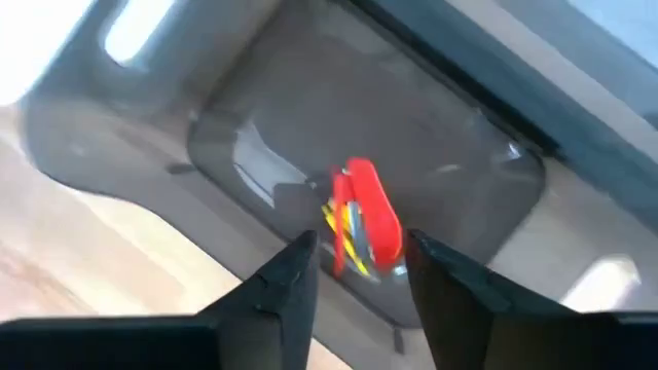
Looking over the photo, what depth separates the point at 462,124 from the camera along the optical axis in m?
0.173

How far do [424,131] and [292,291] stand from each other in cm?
13.1

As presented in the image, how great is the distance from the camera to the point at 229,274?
18.8 centimetres

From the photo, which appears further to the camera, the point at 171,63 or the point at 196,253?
the point at 196,253

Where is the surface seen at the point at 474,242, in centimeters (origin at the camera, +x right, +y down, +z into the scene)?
(7.4, 3.0, 17.7)

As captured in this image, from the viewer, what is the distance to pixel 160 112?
0.180 m

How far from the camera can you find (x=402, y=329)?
0.600 feet

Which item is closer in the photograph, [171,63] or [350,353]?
[171,63]

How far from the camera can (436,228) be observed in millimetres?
178

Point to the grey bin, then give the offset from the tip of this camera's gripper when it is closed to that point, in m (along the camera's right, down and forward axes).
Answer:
(432, 134), offset (0.041, -0.045, 0.066)

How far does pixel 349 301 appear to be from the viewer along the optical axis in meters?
0.184

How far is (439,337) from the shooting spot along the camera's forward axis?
80 millimetres

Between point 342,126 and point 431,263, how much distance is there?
0.364 ft

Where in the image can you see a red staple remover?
(367,218)

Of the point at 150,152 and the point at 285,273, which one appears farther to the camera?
the point at 150,152

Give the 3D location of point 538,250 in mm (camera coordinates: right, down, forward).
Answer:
(108, 34, 175)

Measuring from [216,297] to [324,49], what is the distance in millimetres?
150

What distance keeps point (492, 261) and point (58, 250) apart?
248 millimetres

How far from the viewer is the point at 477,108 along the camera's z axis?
171 mm
